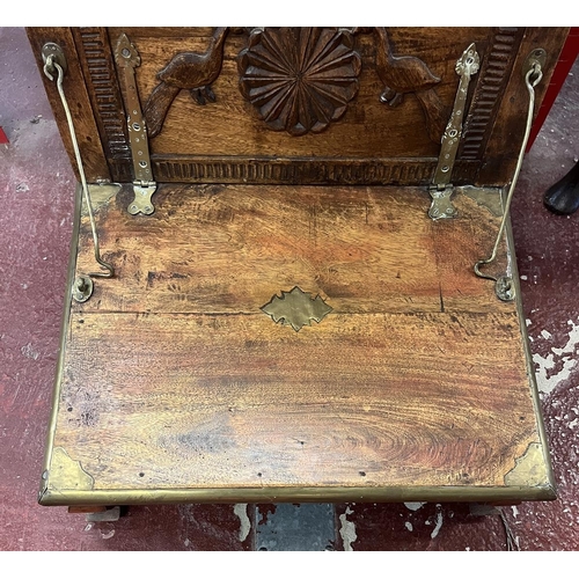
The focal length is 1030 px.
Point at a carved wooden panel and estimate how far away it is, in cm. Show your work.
Pixel: (339, 119)
Edge pixels: (57, 110), (539, 101)
Apparent span = sqrt((539 - 57)**2 + (110 - 101)**2) = 482 px
Real span ~ 48.7 cm
Depth = focal length * real span / apparent span = 1030 * 48.7 / 482 = 104.1 cm
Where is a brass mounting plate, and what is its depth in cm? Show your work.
Pixel: (297, 308)
Edge pixels: (261, 308), (331, 309)
Apparent span = sqrt((331 - 261)**2 + (309 - 308)**2) = 70 px
Real span ~ 7.3 cm
Depth = focal length * real span / apparent span = 1030 * 7.3 / 70 = 107.4 cm
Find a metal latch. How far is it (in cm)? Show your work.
Pixel: (58, 74)
Edge pixels: (51, 42), (88, 299)
Apparent span = sqrt((88 - 51)**2 + (299 - 42)**2) = 260 px
Real span ~ 24.8 cm
Depth = focal length * real span / apparent span = 1030 * 24.8 / 260 = 98.2 cm
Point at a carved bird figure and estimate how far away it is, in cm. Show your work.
Pixel: (409, 82)
Edge pixels: (374, 29), (444, 131)
Apparent span = sqrt((444 - 374)**2 + (131 - 29)**2) = 124 px
Real span ~ 12.0 cm
Depth = focal length * real span / apparent span = 1030 * 12.0 / 124 = 99.7 cm
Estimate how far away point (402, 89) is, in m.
1.015
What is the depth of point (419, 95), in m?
1.026
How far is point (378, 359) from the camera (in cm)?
104.0
